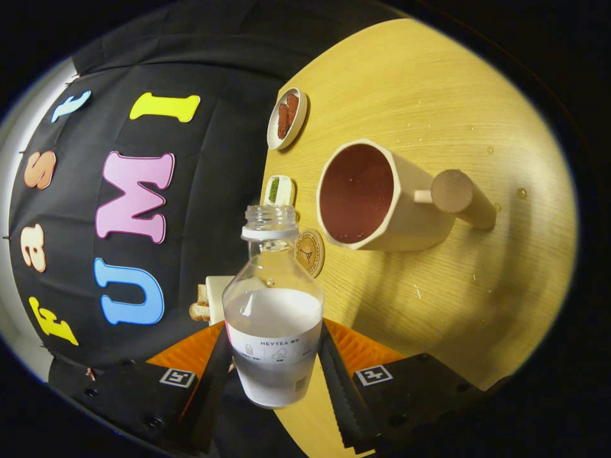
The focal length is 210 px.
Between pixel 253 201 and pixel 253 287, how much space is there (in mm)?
657

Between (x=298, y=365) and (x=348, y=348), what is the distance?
0.034 m

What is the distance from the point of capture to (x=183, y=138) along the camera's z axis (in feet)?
1.936

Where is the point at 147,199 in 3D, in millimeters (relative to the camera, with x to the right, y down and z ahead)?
(-520, -122, 543)

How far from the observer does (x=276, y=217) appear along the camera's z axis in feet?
0.343

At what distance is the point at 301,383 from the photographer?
0.368 ft

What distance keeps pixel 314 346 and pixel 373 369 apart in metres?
0.048

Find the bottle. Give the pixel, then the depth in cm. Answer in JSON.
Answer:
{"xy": [273, 318], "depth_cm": 9.5}

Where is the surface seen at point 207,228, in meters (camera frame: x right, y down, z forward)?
(-0.328, -0.006, 0.649)

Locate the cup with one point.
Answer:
(373,197)

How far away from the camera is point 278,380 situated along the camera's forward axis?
9.8cm

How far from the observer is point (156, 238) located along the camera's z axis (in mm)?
563

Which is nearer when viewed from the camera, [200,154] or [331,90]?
[331,90]

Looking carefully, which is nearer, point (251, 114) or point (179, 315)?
point (179, 315)

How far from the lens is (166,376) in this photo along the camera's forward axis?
51 millimetres

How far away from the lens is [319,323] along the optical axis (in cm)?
10.8

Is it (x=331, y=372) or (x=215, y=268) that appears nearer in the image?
(x=331, y=372)

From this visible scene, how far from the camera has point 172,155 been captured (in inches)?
22.67

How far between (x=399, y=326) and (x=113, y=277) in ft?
2.715
